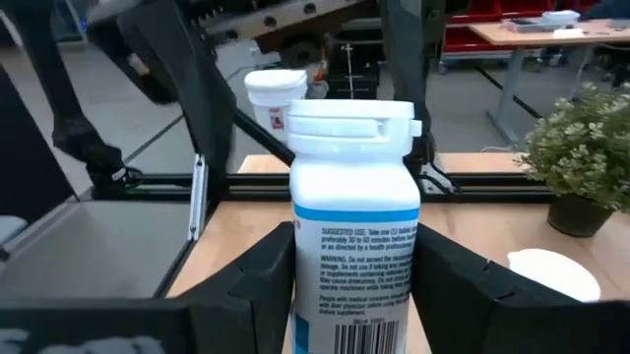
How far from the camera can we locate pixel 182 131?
9.869 feet

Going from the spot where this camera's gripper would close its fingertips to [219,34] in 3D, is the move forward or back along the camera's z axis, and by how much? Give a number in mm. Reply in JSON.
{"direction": "forward", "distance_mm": 46}

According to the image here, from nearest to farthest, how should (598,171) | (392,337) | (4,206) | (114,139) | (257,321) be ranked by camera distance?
1. (257,321)
2. (392,337)
3. (598,171)
4. (4,206)
5. (114,139)

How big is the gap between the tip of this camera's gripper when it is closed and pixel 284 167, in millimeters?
604

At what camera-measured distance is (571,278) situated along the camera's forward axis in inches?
6.25

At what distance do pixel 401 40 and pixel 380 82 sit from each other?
372.8cm

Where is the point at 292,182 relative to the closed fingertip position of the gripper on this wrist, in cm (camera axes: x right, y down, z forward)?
(-1.7, -1.7, -1.7)

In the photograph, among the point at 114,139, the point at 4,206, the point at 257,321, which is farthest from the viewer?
the point at 114,139

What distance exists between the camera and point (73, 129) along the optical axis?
1.869 ft

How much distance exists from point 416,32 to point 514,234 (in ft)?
1.613

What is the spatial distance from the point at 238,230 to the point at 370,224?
0.495 metres

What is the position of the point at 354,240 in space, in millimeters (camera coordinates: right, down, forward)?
(10, 16, 85)

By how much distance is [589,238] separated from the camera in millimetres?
476

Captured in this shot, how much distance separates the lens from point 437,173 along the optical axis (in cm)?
58.8

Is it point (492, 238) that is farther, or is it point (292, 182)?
point (492, 238)

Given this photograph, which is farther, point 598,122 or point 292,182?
point 598,122

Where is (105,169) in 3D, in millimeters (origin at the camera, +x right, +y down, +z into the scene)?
(-417, -17, 624)

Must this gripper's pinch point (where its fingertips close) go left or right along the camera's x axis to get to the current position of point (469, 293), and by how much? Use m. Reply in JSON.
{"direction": "right", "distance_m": 0.021}

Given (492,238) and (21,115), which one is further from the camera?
(21,115)

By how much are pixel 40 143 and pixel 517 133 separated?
129.95 inches

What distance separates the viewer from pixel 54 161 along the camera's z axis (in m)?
2.024

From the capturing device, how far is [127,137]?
2914 millimetres

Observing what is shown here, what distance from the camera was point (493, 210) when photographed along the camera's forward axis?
544 millimetres

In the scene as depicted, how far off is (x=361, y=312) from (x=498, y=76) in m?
4.250

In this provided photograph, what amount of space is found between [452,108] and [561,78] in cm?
143.4

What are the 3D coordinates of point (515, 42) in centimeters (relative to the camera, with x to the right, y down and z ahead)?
(126.3, -86.1, 199.6)

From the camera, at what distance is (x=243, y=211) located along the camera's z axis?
23.35 inches
